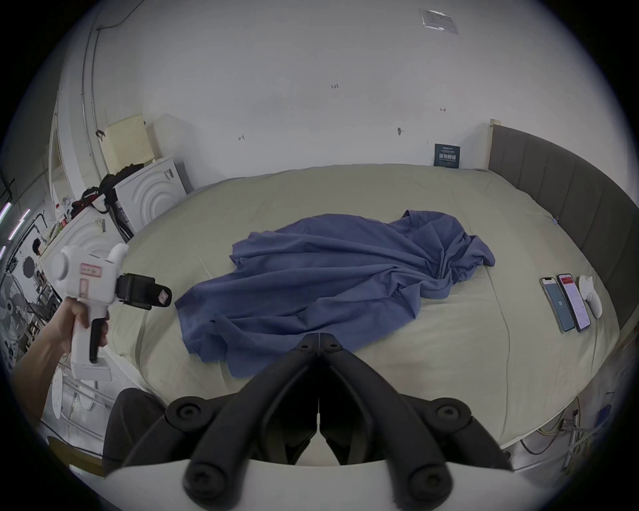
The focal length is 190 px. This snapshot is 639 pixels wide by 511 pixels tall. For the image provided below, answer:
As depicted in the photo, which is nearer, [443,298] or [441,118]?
[443,298]

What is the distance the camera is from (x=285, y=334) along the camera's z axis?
0.817ft

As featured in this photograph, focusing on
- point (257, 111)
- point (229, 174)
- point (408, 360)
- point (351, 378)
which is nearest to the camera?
point (351, 378)

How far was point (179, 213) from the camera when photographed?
79.7 centimetres

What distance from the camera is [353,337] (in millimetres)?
236

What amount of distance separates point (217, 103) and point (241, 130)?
11.40 inches

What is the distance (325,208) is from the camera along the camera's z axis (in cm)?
54.1

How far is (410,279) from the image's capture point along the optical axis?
27.6 cm

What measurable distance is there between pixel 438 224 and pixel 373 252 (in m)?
0.15

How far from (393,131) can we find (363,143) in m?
0.19

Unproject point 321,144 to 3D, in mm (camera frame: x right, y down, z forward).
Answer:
(11, -653, 993)

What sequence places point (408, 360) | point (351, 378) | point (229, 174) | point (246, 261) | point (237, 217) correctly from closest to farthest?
point (351, 378), point (408, 360), point (246, 261), point (237, 217), point (229, 174)

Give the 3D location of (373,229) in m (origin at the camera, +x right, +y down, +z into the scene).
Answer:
(0.107, -0.052, 0.364)

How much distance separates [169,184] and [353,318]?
60.28 inches

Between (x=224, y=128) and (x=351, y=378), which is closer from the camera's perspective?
(x=351, y=378)

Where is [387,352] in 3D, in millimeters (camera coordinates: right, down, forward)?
(91, 130, 221)

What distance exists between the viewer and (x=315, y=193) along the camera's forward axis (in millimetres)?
652

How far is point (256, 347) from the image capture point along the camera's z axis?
21.7 centimetres

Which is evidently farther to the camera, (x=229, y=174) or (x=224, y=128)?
(x=229, y=174)

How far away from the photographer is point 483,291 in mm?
252

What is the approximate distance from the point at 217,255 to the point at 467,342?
0.55m

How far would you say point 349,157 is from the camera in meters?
1.01

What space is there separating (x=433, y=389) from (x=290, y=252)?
1.077 ft
